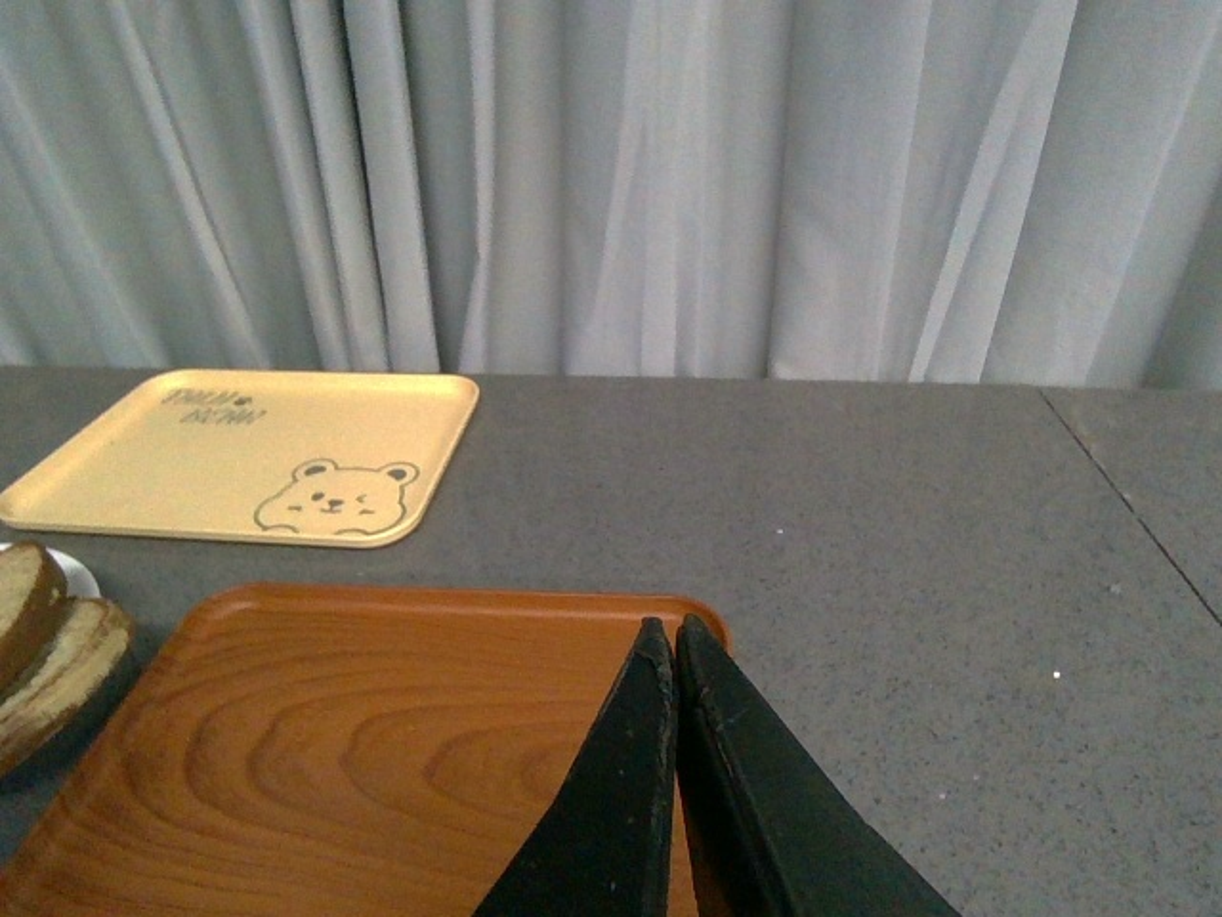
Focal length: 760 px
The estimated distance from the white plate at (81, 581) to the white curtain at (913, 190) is 60.6 centimeters.
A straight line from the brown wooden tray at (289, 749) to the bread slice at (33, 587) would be 14.1 centimeters long.
